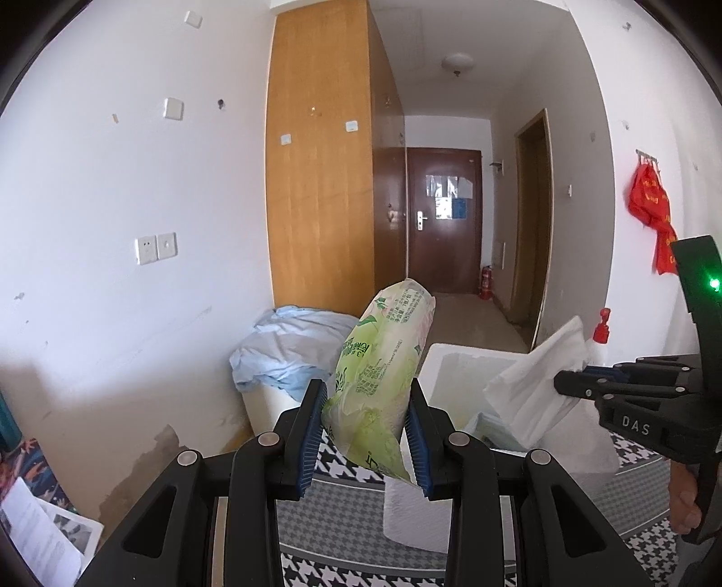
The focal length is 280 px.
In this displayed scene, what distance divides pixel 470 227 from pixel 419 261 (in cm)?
86.6

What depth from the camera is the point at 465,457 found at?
0.068 m

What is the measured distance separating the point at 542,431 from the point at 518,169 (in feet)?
9.378

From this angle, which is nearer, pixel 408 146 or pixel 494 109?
pixel 494 109

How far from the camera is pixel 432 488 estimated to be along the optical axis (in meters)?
0.065

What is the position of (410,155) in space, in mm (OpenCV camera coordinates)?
(637, -2138, 3278)

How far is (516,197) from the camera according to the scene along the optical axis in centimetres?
237.9

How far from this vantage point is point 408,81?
207.1 cm

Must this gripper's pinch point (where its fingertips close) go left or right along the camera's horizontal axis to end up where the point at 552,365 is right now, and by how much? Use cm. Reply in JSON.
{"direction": "right", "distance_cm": 14.6}

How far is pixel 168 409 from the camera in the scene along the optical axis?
792mm

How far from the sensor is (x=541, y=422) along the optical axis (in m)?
0.157

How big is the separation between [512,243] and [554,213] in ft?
3.380

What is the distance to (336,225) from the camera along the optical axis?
52.57 inches

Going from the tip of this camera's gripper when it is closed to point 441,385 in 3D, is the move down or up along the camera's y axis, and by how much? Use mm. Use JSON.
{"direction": "down", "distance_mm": 34}

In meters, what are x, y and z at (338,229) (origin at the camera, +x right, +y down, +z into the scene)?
(-0.125, -0.422, 1.343)

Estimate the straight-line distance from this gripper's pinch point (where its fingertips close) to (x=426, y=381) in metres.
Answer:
0.129

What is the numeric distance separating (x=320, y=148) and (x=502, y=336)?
2.206m

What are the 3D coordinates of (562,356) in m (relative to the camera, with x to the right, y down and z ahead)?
(0.160, 0.033, 0.179)

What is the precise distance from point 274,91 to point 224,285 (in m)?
1.121

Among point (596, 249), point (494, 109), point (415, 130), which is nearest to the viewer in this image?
point (596, 249)

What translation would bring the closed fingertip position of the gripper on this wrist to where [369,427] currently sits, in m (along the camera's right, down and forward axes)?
(0.002, 0.004, -0.042)

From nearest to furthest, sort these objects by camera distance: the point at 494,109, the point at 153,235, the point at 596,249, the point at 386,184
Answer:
the point at 153,235 < the point at 596,249 < the point at 386,184 < the point at 494,109

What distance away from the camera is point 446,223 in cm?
349.2

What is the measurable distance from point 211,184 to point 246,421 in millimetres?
1150

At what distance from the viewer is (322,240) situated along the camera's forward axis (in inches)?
54.22

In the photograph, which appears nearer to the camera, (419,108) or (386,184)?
(386,184)

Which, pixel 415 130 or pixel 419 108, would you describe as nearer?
pixel 419 108
